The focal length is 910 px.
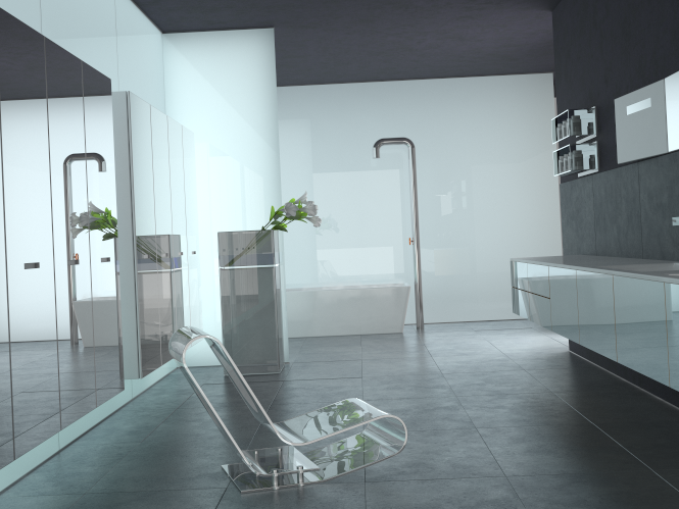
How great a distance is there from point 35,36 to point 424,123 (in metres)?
9.53

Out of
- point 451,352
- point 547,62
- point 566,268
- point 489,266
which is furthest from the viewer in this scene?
point 489,266

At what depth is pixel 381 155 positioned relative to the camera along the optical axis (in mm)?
13932

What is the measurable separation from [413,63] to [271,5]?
3.89 m

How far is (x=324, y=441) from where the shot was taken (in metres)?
6.13

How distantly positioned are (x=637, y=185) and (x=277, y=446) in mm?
3561

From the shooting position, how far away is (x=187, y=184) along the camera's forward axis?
915 centimetres

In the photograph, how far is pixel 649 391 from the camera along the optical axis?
7.31 meters

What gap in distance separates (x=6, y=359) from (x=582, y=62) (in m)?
6.46

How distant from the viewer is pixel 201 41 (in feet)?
33.2

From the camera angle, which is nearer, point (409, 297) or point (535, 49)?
point (535, 49)

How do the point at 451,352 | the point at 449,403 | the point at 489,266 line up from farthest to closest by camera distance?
the point at 489,266 > the point at 451,352 > the point at 449,403

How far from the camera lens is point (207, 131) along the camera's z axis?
399 inches

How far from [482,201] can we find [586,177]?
5063 millimetres

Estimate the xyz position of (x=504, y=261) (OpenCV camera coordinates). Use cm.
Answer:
(254, 11, 1392)

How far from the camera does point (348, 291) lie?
1279cm

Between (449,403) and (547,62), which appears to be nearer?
(449,403)

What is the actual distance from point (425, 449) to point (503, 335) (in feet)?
21.0

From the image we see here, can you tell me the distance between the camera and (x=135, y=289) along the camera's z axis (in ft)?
22.8

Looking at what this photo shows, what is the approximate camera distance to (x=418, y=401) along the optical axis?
7.44 metres

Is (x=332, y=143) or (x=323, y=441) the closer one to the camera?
(x=323, y=441)

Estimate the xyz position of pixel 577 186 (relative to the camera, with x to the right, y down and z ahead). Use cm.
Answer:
(243, -70, 923)

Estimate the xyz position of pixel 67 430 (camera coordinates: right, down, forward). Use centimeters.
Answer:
(-191, 124, 640)
